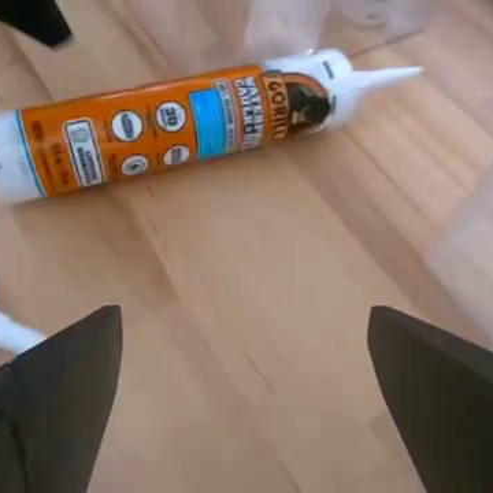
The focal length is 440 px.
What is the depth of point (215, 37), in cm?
34.0
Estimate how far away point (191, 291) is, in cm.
24.5
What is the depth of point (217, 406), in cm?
21.8
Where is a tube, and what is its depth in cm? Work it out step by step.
Position in the image: (60, 148)
Endpoints: (192, 77), (207, 157)
Size in the image = sqrt((207 - 192)^2 + (157 - 77)^2) = 81 px
Real size: about 4.6 cm
Distance from the camera = focal length * real size / size in the image = 440 * 4.6 / 81 = 25.0 cm
